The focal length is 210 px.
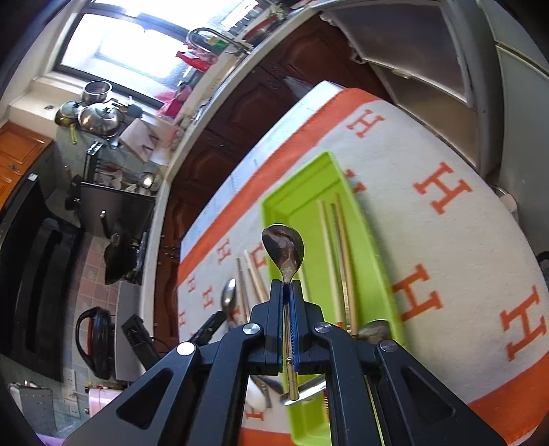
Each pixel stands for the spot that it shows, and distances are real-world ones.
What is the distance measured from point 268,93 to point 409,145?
0.78 metres

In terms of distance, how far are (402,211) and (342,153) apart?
12.7cm

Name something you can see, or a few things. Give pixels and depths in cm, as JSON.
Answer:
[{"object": "green tray", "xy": [374, 261], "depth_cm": 14.9}]

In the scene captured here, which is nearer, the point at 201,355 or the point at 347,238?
the point at 201,355

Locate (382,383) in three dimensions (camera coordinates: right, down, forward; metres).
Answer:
(0.034, 0.051, 0.053)

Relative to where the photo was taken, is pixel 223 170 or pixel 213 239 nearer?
pixel 213 239

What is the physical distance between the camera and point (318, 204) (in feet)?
0.86

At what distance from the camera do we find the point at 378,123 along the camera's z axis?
0.23m

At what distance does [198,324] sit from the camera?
421 mm

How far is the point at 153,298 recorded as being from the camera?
587 millimetres

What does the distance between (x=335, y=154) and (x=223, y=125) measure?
0.75 m

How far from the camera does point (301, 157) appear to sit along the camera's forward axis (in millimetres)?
329

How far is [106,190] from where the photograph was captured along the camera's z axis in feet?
2.43

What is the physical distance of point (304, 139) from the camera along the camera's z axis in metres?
0.34

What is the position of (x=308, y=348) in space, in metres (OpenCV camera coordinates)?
(0.010, 0.044, 0.073)

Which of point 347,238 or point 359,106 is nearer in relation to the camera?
point 347,238

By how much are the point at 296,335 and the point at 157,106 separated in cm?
174.1

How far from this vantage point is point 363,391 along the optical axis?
0.154ft
